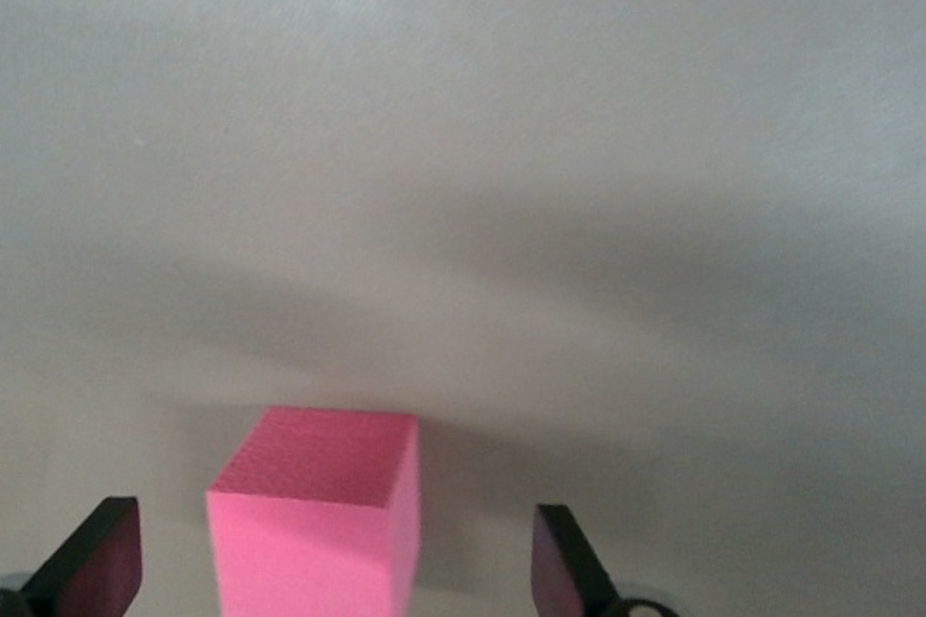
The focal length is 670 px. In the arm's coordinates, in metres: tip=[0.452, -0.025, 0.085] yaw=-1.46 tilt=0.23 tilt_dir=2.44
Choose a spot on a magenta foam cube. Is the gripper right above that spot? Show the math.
Magenta foam cube: at (314, 502)
Where the gripper would land: (394, 388)
Error right in the picture: about -0.017 m
Error up in the picture: about -0.016 m
Picture right, in the arm's axes = (cos(yaw), sin(yaw)) = (cos(-1.46), sin(-1.46)) = (0.111, -0.994)
Picture up, in the arm's axes = (-sin(yaw), cos(yaw)) = (0.994, 0.111)
Move = error right * picture right + error up * picture up = -0.017 * (0.111, -0.994) + (-0.016) * (0.994, 0.111) = (-0.018, 0.015) m
Target = tip + move = (0.452, -0.025) + (-0.018, 0.015) = (0.434, -0.010) m
Length of the move = sqrt((-0.018)^2 + 0.015^2) = 0.023 m
Lined up (within 0.02 m)? 0.023 >= 0.02, so no
